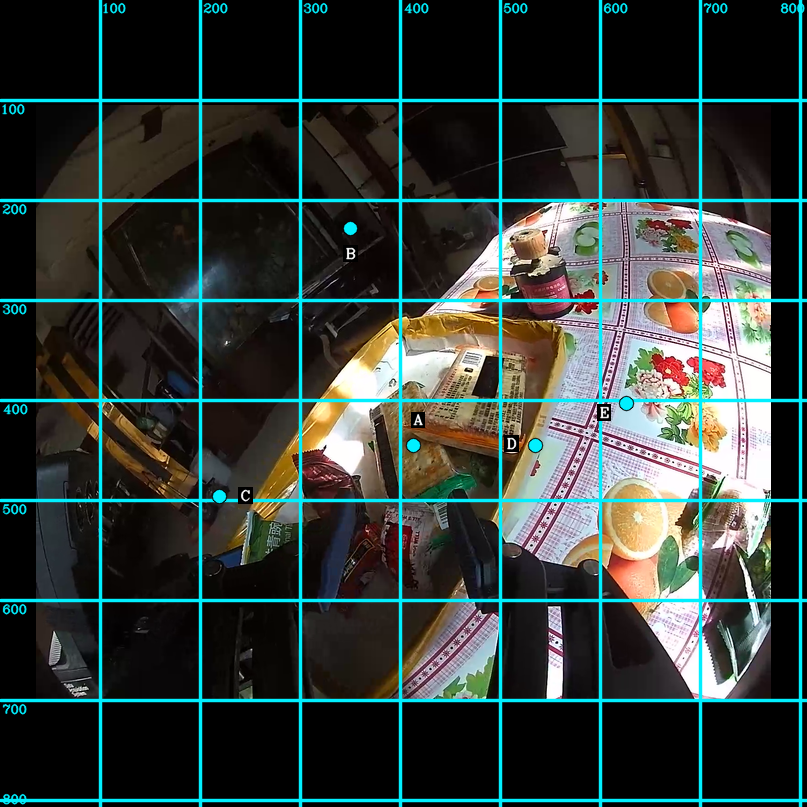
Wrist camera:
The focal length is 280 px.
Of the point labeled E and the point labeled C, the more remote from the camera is the point labeled C.
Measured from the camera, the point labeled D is 15.1 cm away.
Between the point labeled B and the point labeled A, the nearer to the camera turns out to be the point labeled A.
